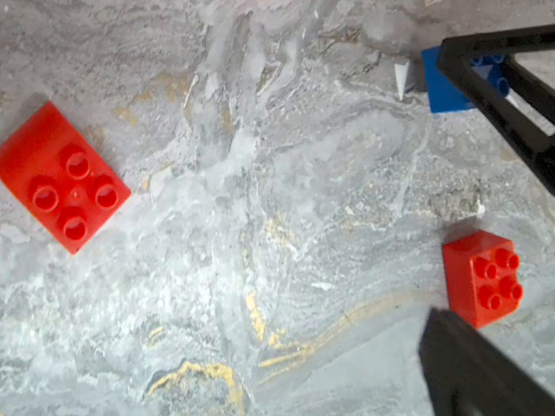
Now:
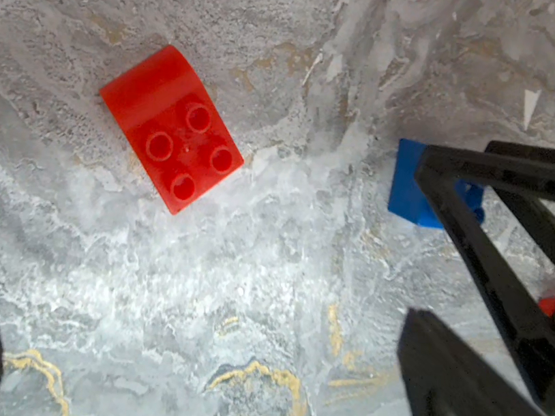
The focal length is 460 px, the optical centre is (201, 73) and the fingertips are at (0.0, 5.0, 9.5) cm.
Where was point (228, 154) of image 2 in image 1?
[112, 190]
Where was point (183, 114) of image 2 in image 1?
[64, 164]
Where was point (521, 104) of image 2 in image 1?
[393, 78]
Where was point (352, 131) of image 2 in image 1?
[239, 138]
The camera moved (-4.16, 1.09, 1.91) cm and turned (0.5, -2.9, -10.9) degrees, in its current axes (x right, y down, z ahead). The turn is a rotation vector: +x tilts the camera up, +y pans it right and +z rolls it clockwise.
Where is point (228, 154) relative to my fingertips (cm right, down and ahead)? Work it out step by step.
Match in image 1: (112, 190)
Lens distortion: small
Without the rotation = (112, 190) rotated by (-0.5, 2.9, 10.9) degrees = (115, 176)
Shift in x = 115 - 228 = -113 px
Pixels from centre = 115 - 201 = -86 px
Depth = (focal length × move right - pixels from centre × move ahead) / shift = (460 × (-4.16) - (-86) × 1.91) / (-113) = (-1913.6 - (-164.26)) / (-113) = -1749.34 / (-113) = 15.5 cm
Right of the camera ≈ 0.9 cm
Down from the camera ≈ 2.5 cm
From the fingertips = (right, down, depth) - fingertips = (0.9, 2.5, 15.5) - (0.0, 5.0, 9.5) = (0.9, -2.5, 6.0) cm
Between the fingers? no
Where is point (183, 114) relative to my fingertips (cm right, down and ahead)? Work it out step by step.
Match in image 1: (64, 164)
Lens distortion: small
Without the rotation = (64, 164) rotated by (-0.5, 2.9, 10.9) degrees = (74, 142)
Shift in x = 74 - 183 = -109 px
Pixels from centre = 74 - 201 = -127 px
Depth = (focal length × move right - pixels from centre × move ahead) / shift = (460 × (-4.16) - (-127) × 1.91) / (-109) = (-1913.6 - (-242.57)) / (-109) = -1671.03 / (-109) = 15.3 cm
Right of the camera = (x - centre x) × depth / focal length = (183 - 201) × 15.3 / 460 = -0.6 cm
Down from the camera = (y - centre y) × depth / focal length = (114 - 73) × 15.3 / 460 = 1.4 cm
From the fingertips = (right, down, depth) - fingertips = (-0.6, 1.4, 15.3) - (0.0, 5.0, 9.5) = (-0.6, -3.6, 5.8) cm
Between the fingers? no
